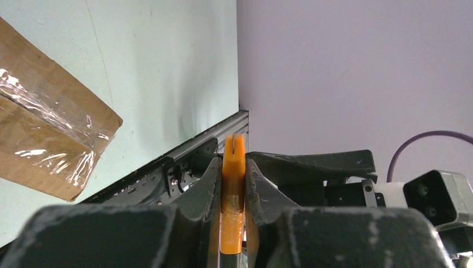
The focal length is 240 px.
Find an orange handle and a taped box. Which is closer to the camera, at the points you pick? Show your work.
Orange handle: pixel (233, 153), depth ≈ 11.0 cm
Taped box: pixel (59, 125), depth ≈ 15.5 cm
Comparison: 11.0 < 15.5
Closer to the camera: orange handle
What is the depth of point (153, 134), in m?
0.466
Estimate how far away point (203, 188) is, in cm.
9.5
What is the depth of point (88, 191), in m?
0.366
